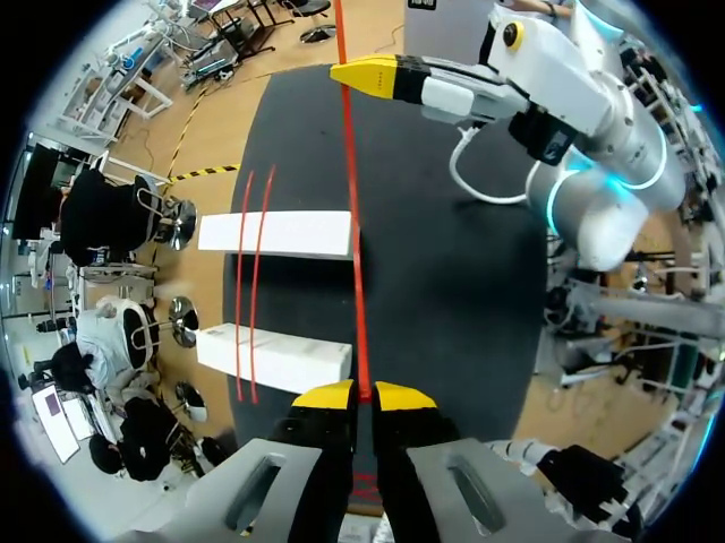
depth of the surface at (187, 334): 132.1 centimetres
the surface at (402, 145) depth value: 43.0 centimetres
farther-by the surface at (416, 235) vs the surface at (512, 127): 27.9 centimetres
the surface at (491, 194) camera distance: 41.6 centimetres
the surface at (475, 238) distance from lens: 41.9 centimetres
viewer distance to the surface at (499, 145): 41.2 centimetres
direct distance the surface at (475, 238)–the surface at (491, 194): 10.3 centimetres
